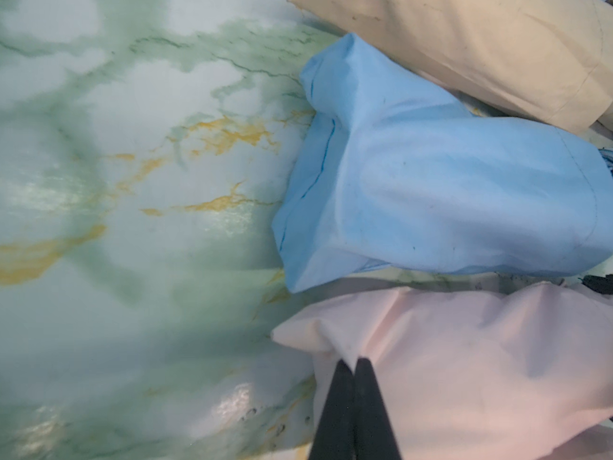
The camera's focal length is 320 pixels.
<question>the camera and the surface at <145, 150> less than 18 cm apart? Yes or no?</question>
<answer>Yes.</answer>
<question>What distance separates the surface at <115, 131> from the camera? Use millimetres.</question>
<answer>About 103 mm.</answer>
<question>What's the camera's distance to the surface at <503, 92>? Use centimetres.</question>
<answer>The surface at <503, 92> sits about 13.0 cm away.</answer>
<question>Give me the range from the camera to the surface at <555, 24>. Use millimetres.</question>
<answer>Looks like 113 mm.</answer>
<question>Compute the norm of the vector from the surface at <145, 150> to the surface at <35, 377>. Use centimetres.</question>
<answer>roughly 6.6 cm</answer>
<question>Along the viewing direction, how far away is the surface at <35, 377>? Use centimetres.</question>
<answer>Maybe 10.2 cm.</answer>
